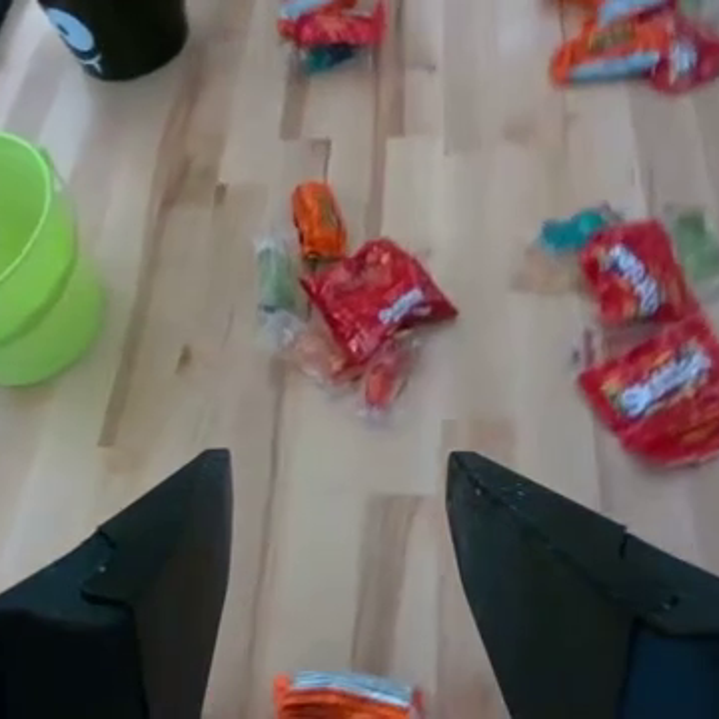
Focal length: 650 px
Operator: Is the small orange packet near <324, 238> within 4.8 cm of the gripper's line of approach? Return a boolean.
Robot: true
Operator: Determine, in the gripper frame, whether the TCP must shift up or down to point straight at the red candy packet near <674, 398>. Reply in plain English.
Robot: It's down in the gripper's frame.
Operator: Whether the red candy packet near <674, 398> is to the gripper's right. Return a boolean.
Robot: true
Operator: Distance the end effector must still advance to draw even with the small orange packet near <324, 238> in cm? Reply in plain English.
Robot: 35.6 cm from the fingertips.
